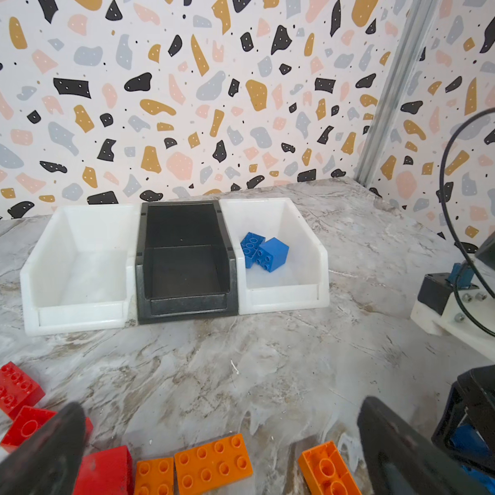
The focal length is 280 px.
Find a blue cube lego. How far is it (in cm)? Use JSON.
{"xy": [271, 253], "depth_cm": 42.1}
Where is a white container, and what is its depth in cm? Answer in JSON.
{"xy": [290, 287], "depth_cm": 35.5}
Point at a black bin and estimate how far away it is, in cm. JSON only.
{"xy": [186, 262], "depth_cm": 44.8}
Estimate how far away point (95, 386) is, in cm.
29.6
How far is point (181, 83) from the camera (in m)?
0.510
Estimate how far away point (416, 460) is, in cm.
6.6
